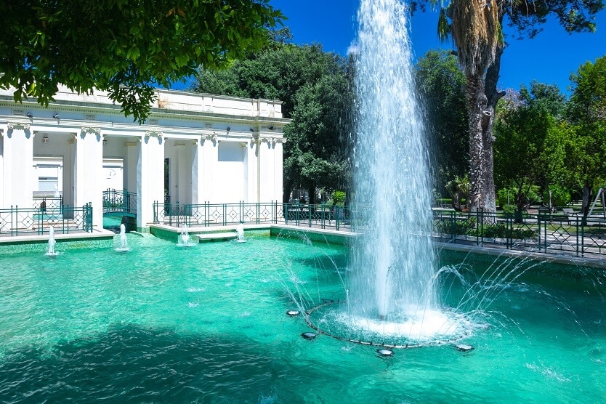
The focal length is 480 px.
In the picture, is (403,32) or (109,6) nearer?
(109,6)

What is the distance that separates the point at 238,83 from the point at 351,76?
6.95 m

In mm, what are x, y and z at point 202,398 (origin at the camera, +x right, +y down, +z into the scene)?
(-1018, 1986, 4750)

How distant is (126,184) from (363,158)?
19.4 metres

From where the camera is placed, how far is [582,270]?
1156 cm

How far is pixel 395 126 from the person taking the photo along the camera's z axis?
10.7 meters

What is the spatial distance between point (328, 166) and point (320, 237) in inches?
399

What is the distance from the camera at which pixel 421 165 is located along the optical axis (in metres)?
10.8

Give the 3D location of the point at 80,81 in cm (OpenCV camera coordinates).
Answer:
(-226, -122, 473)

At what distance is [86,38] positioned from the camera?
4440 mm

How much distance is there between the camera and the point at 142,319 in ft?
24.5

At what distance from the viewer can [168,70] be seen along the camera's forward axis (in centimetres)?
519

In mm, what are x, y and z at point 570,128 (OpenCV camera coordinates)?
(13632, -3771, 26701)

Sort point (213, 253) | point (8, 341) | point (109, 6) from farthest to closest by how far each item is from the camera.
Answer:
point (213, 253), point (8, 341), point (109, 6)

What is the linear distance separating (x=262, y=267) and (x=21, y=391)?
8444mm

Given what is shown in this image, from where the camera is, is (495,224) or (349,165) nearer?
(495,224)

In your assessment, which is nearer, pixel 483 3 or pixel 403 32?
pixel 403 32

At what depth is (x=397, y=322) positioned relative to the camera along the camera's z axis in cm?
773

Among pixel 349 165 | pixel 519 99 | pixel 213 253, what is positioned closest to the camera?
pixel 213 253

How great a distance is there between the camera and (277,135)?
26.9 metres

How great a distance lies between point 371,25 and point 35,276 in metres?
9.84

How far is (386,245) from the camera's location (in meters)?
9.52

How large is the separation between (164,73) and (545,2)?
76.3 feet
